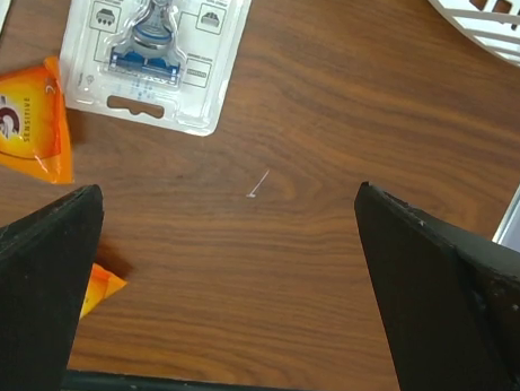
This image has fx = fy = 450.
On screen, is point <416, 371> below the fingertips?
Yes.
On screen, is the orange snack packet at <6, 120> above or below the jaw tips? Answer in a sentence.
The orange snack packet at <6, 120> appears above the jaw tips in the frame.
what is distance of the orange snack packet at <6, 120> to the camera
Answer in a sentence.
From the viewpoint of this photo, the orange snack packet at <6, 120> is 231 millimeters away.
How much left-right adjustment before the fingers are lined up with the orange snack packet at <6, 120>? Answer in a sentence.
Taken left-right from the claw, the orange snack packet at <6, 120> is located 117 millimeters to the left.
